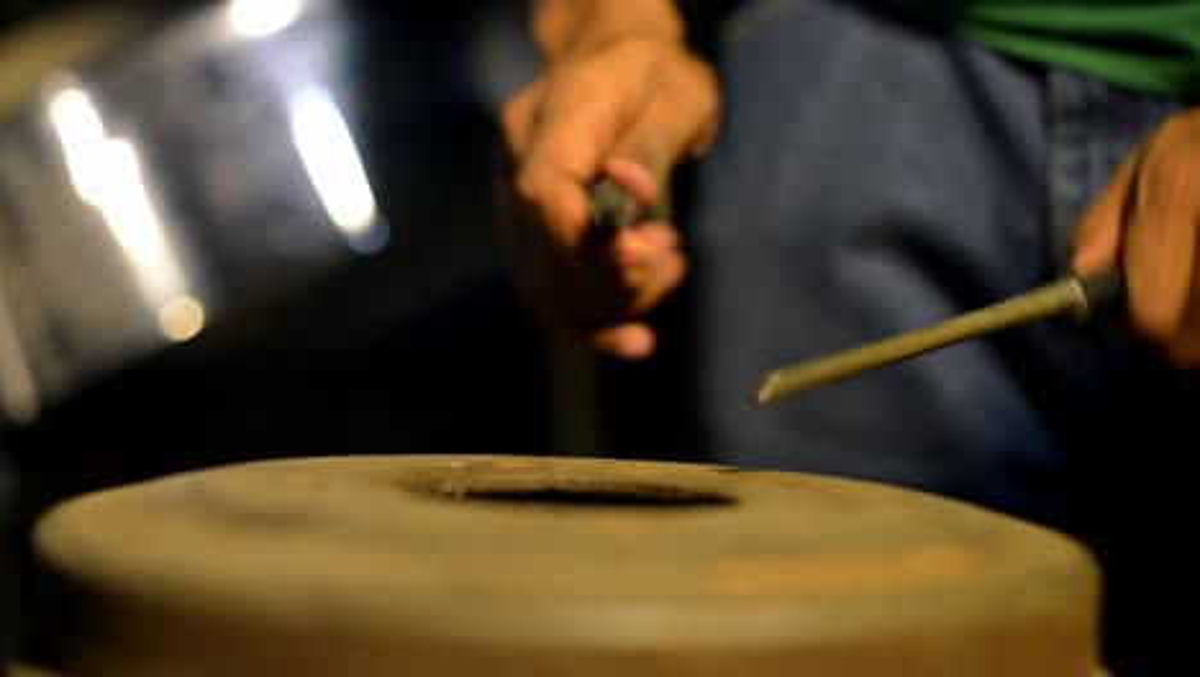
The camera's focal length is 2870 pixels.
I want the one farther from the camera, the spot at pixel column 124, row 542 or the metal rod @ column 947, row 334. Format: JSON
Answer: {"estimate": "metal rod @ column 947, row 334"}
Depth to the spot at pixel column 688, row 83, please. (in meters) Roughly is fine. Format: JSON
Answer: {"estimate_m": 1.64}
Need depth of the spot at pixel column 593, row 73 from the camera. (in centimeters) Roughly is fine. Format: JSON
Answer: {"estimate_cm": 157}
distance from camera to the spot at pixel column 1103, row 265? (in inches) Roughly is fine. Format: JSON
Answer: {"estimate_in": 56}
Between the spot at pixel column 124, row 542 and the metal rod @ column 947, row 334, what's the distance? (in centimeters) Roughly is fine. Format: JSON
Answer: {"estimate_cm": 43}
